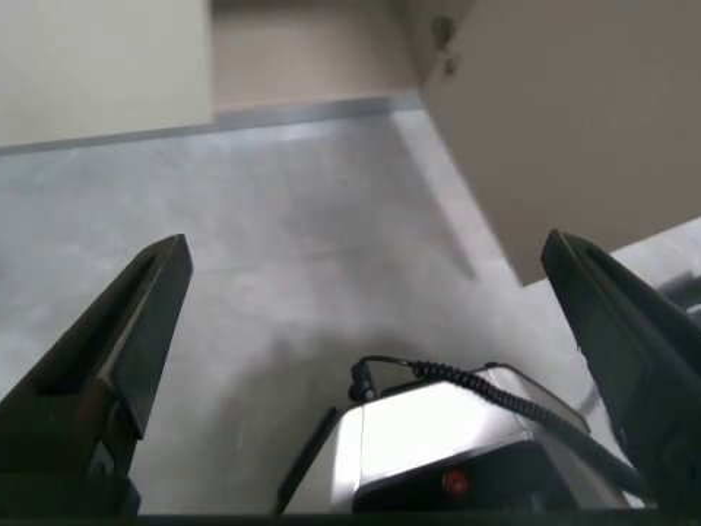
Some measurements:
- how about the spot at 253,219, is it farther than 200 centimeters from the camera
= No.
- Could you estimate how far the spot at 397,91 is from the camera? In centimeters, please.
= 83.0
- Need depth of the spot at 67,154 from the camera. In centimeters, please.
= 77.8
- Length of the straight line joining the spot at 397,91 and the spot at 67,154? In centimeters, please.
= 56.5
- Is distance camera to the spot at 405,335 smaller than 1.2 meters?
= Yes.
